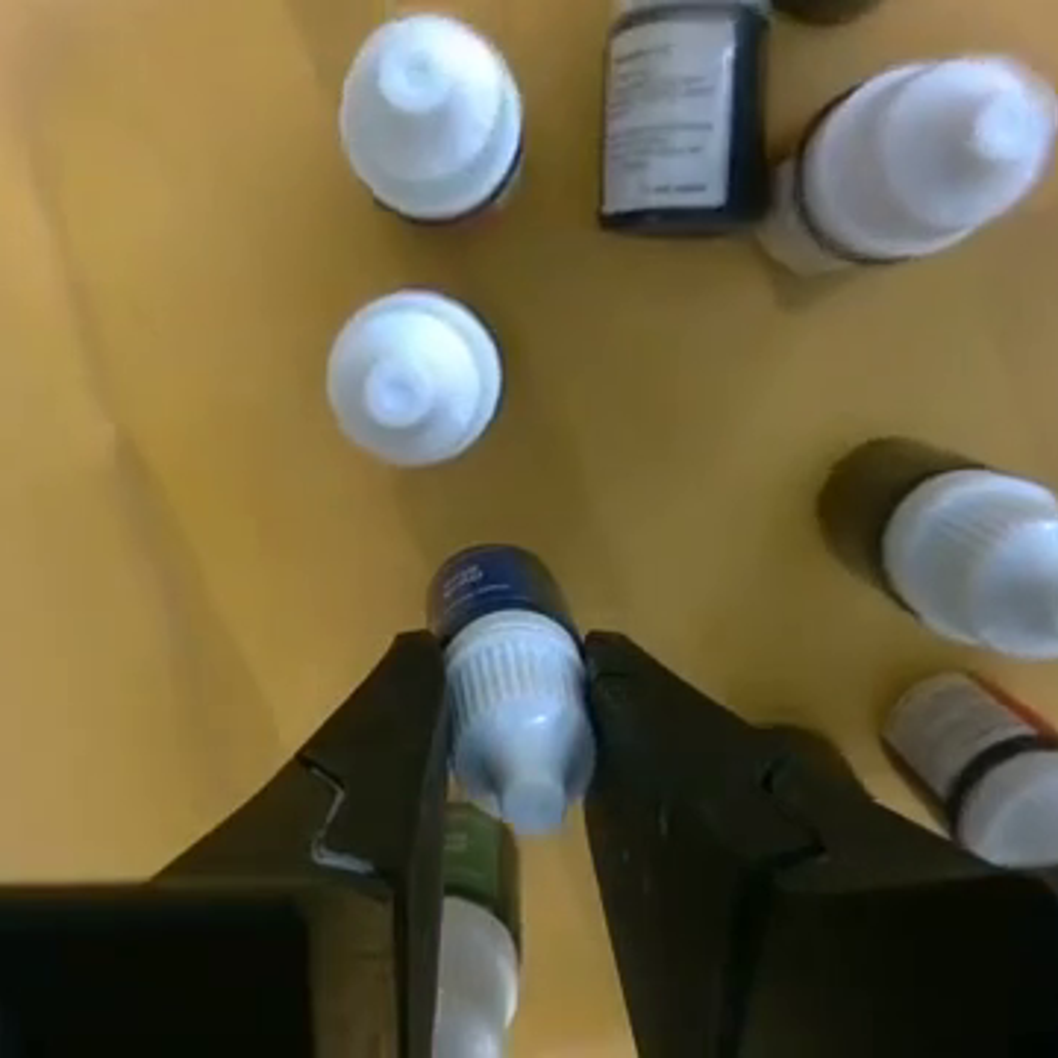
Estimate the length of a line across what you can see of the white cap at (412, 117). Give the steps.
Real size ≈ 1.7 cm
Edge pixels: (342, 117), (521, 117)
Size in pixels = 521 - 342 = 179 px
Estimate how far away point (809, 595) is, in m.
0.134
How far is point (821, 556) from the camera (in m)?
0.132
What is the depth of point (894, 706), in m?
0.135
